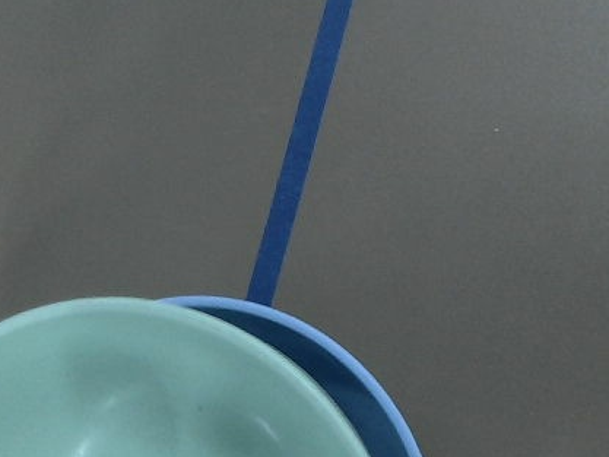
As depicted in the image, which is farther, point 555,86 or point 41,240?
point 41,240

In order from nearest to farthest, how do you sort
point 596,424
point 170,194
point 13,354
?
point 13,354, point 596,424, point 170,194

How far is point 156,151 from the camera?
26.1 cm

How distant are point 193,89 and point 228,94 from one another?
0.01 metres

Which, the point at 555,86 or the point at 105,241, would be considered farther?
the point at 105,241

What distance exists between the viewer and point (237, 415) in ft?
0.63

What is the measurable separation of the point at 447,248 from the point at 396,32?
8.3 cm

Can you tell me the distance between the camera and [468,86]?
0.803ft

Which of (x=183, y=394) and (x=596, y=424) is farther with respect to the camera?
(x=596, y=424)

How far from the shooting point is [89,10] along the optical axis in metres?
0.27

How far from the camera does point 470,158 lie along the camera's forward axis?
242 mm

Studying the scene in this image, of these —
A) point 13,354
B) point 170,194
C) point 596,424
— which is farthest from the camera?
point 170,194

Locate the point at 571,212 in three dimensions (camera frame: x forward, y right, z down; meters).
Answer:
(0.234, 0.095, -0.006)

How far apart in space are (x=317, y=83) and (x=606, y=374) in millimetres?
147

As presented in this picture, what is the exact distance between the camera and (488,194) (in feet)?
0.79

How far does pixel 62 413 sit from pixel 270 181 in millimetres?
108

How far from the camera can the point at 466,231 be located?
240 mm

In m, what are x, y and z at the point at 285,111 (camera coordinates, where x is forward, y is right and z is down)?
(0.255, -0.007, -0.044)

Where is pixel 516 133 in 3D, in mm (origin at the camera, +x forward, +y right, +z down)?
(240, 77, -34)

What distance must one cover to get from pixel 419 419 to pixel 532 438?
3.9 cm

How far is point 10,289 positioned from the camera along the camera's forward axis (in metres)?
0.27

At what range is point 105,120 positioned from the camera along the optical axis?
0.27m
